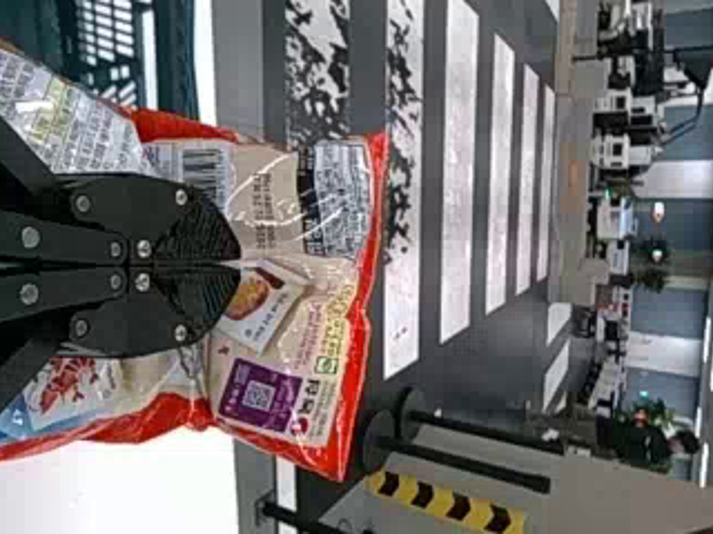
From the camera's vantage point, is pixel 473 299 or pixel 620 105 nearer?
pixel 473 299

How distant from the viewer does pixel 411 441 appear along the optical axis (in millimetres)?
2858

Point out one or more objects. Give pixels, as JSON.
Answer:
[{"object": "snack bag", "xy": [292, 419]}]

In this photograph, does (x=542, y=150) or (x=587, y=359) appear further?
(x=587, y=359)

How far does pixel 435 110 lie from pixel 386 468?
80.93 inches

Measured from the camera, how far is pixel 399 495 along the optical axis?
7.891 feet

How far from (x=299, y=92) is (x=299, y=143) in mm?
190

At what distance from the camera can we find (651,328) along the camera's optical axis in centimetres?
1254.7

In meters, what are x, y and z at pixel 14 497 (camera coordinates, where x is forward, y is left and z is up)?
(0.443, 0.298, -0.203)

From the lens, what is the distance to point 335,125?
80.19 inches

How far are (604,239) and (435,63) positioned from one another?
6.725 m

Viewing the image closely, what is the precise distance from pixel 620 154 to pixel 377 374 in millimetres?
7430

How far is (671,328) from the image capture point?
482.96 inches

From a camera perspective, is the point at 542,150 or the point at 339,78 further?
the point at 542,150

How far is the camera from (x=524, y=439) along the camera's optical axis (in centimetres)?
246.8

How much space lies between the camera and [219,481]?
636mm

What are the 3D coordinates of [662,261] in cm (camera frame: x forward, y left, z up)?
(1185.0, -789.0, 14.4)

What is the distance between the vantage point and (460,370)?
11.681 ft
